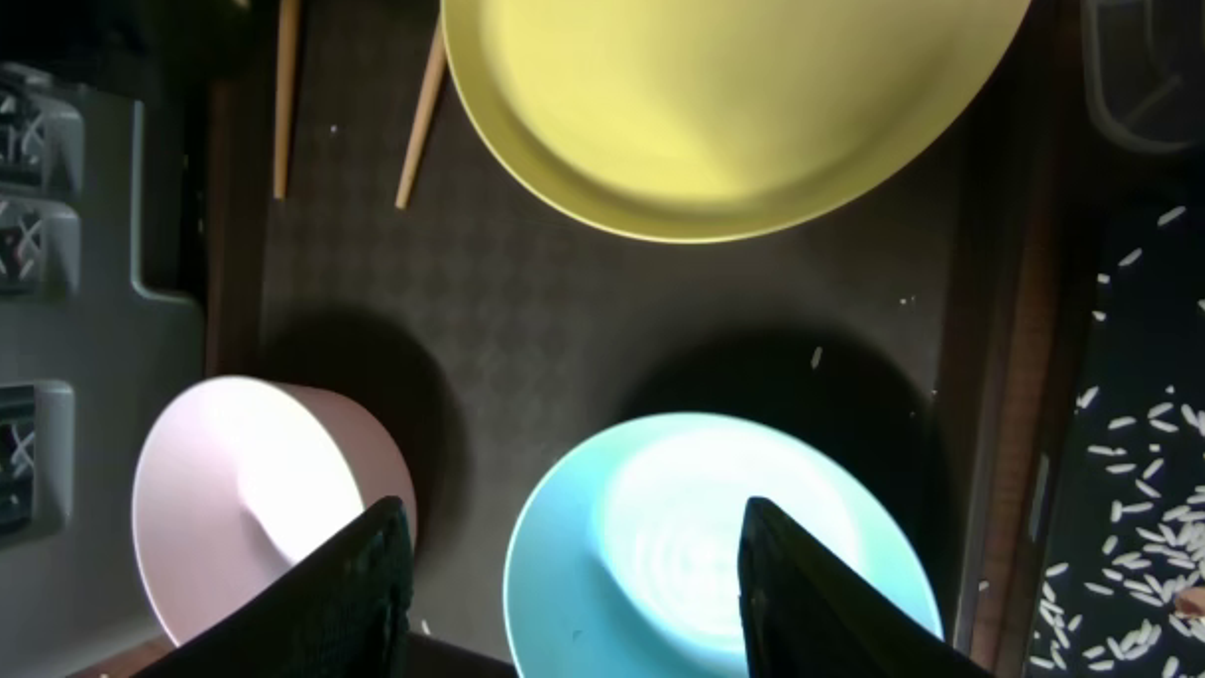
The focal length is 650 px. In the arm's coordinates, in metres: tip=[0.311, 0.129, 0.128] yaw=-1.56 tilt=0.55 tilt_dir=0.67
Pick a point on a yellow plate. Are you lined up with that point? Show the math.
Yellow plate: pixel (702, 100)
Where the gripper would land: (700, 428)
Gap right in the picture ≈ -0.002 m
Gap up in the picture ≈ 0.108 m
Picture right, in the arm's axes = (cos(yaw), sin(yaw)) = (cos(-1.56), sin(-1.56)) = (0.011, -1.000)
Picture up, in the arm's axes = (-sin(yaw), cos(yaw)) = (1.000, 0.011)
Move = gap right × picture right + gap up × picture up = -0.002 × (0.011, -1.000) + 0.108 × (1.000, 0.011) = (0.108, 0.003) m
Goal = tip + move = (0.311, 0.129) + (0.108, 0.003) = (0.419, 0.132) m
Length of the move = √(0.108² + 0.003²) = 0.108 m
Lined up (within 0.02 m)? 0.108 ≥ 0.02, so no
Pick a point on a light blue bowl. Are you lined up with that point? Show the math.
Light blue bowl: pixel (593, 627)
Where the gripper would land: (700, 428)
Gap right in the picture ≈ -0.035 m
Gap up in the picture ≈ -0.071 m
Picture right, in the arm's axes = (cos(yaw), sin(yaw)) = (cos(-1.56), sin(-1.56)) = (0.011, -1.000)
Picture up, in the arm's axes = (-sin(yaw), cos(yaw)) = (1.000, 0.011)
Move = gap right × picture right + gap up × picture up = -0.035 × (0.011, -1.000) + (-0.071) × (1.000, 0.011) = (-0.071, 0.034) m
Goal = tip + move = (0.311, 0.129) + (-0.071, 0.034) = (0.240, 0.163) m
Length of the move = √((-0.071)² + 0.034²) = 0.079 m
Lined up (within 0.02 m)? 0.079 ≥ 0.02, so no
